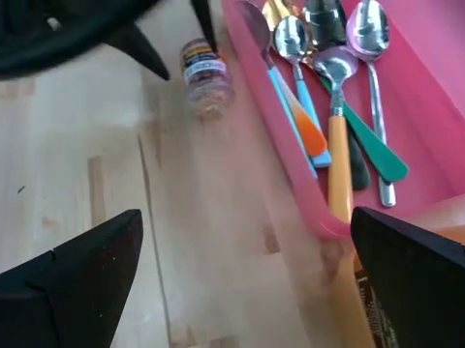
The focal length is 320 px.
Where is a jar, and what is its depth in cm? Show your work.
Position in the image: (205, 71)
Endpoints: (195, 40), (216, 115)
Apparent size = sqrt((216 - 195)**2 + (115 - 40)**2) = 78 px
Actual size ~ 6.4 cm
Depth = focal length * actual size / apparent size = 320 * 6.4 / 78 = 26.3 cm
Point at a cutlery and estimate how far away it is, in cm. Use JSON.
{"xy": [337, 84], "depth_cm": 27.1}
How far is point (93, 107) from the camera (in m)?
0.283
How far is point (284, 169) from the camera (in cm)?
25.2
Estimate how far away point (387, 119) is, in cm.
27.2
